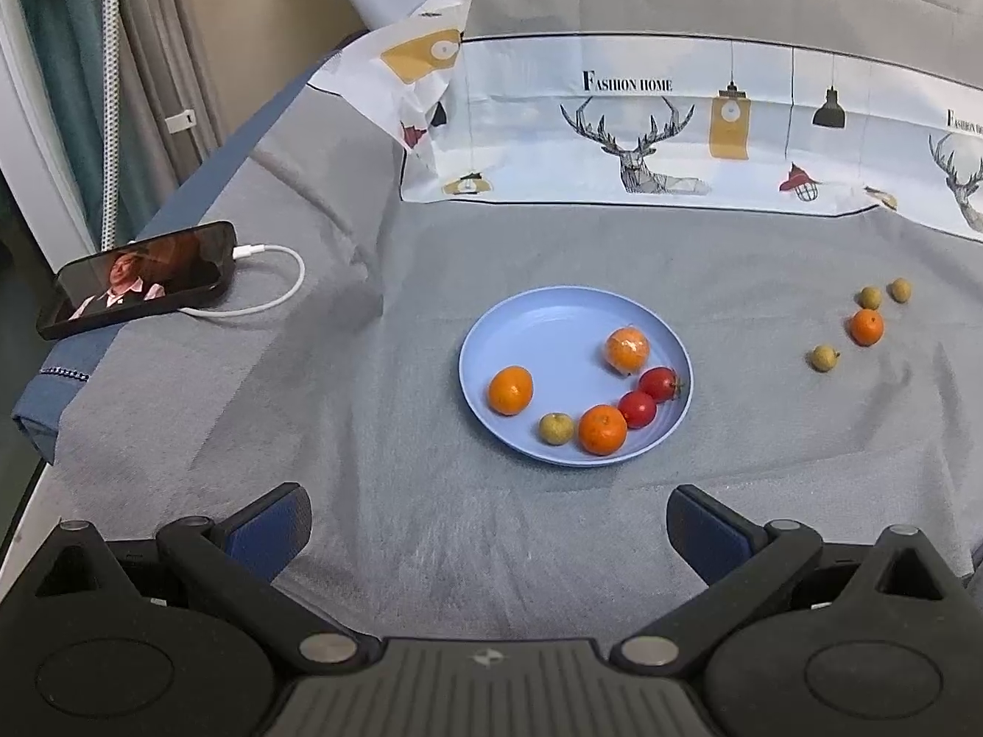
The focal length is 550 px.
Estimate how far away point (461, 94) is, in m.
0.677
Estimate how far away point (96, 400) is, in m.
0.249
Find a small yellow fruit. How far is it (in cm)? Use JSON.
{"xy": [825, 358], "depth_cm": 43.4}
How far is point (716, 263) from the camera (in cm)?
55.1
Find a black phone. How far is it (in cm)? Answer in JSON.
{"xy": [186, 268], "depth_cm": 31.1}
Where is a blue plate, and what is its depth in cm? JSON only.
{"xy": [551, 331], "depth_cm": 47.9}
